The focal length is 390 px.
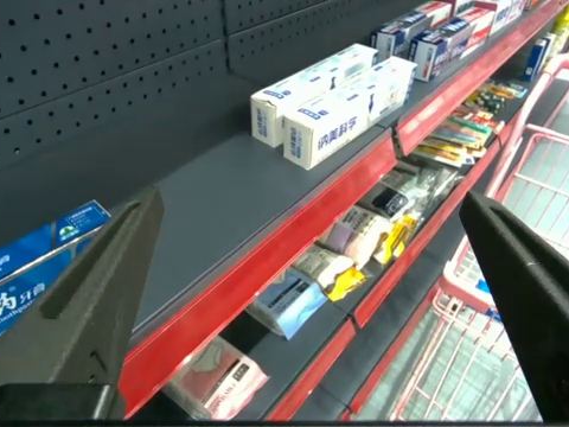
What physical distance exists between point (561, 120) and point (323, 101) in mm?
2481

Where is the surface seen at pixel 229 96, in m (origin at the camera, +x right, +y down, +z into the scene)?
(-0.079, -0.168, 0.562)

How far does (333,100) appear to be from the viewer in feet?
1.406

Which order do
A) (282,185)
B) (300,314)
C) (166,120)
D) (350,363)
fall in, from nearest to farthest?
(282,185) → (166,120) → (300,314) → (350,363)

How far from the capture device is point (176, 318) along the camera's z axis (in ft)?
0.959

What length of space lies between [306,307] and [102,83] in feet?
1.665

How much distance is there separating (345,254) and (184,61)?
488mm

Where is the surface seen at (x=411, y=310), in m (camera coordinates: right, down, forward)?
(0.401, 0.304, 1.213)

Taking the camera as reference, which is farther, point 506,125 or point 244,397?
point 506,125

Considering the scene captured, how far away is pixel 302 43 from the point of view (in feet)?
2.405

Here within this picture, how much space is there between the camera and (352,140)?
18.24 inches

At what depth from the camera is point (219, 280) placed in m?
0.315

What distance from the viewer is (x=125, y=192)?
1.317ft

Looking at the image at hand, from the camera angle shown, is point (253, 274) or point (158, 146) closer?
point (253, 274)

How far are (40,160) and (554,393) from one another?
51.9 centimetres

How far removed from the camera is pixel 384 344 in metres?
1.129

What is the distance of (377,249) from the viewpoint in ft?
2.797

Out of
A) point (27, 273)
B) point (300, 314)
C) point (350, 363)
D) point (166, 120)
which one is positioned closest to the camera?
point (27, 273)

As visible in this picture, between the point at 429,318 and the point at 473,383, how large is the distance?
0.753 ft

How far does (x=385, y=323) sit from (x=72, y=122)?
100.0 cm

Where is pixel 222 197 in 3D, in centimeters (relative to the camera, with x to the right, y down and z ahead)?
(-6.2, -1.6, 38.7)

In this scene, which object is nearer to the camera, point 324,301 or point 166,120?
point 166,120

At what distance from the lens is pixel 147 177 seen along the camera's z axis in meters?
0.421
